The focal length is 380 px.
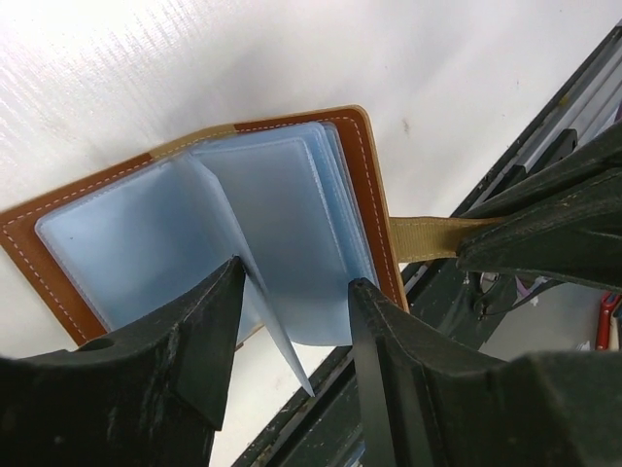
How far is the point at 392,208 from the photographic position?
0.248 metres

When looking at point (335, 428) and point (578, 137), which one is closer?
point (335, 428)

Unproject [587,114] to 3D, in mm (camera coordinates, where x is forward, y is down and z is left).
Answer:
(413, -136, -300)

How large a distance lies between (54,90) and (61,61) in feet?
0.033

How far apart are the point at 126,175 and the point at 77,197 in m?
0.019

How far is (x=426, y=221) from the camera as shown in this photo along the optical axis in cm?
13.4

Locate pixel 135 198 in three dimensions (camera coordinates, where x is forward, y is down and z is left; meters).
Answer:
(0.145, -0.015, 0.068)

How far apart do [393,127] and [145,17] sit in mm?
145

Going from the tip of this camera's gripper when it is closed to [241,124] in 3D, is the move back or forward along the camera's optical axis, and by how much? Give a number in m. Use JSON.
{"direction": "forward", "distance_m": 0.020}

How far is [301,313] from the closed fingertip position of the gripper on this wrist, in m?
0.016

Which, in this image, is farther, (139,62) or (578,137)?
(578,137)

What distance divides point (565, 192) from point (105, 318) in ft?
0.544

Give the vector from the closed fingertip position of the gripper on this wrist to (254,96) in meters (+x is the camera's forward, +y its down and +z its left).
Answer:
(0.023, -0.083, 0.021)

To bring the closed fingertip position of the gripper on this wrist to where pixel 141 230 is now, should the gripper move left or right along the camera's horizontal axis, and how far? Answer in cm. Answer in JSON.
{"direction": "left", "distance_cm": 6.1}

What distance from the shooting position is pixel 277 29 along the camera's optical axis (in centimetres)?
17.2

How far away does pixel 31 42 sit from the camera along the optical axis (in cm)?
12.2

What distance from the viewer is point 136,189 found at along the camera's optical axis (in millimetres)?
145

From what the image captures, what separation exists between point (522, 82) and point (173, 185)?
0.303 metres

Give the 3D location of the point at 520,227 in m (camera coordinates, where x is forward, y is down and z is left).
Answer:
(0.117, -0.003, -0.064)

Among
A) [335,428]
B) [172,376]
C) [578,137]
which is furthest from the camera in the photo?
[578,137]

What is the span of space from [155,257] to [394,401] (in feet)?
0.380

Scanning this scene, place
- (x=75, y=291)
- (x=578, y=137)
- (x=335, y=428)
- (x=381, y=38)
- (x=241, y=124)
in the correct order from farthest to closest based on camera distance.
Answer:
(x=578, y=137) > (x=335, y=428) > (x=381, y=38) > (x=241, y=124) > (x=75, y=291)

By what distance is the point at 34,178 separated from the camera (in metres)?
0.130

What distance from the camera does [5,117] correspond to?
122mm

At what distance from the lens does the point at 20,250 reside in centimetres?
13.0

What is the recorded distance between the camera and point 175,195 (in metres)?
0.152
